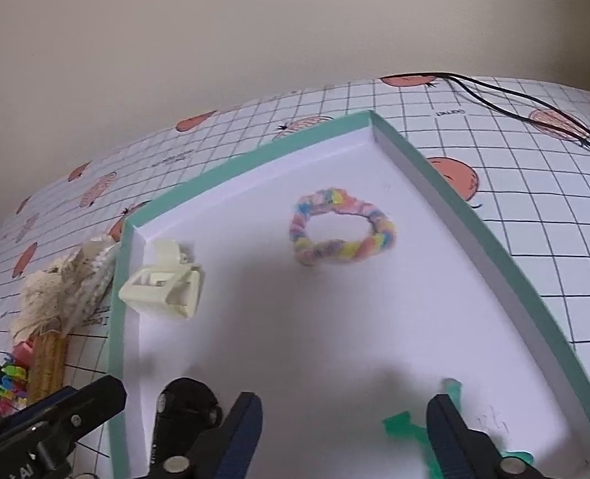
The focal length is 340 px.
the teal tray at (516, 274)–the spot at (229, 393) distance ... 6.4 inches
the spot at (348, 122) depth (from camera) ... 10.7 inches
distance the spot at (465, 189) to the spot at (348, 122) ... 4.3 inches
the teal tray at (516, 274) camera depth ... 5.3 inches
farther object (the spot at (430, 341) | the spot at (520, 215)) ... The spot at (520, 215)
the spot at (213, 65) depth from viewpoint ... 18.0 inches
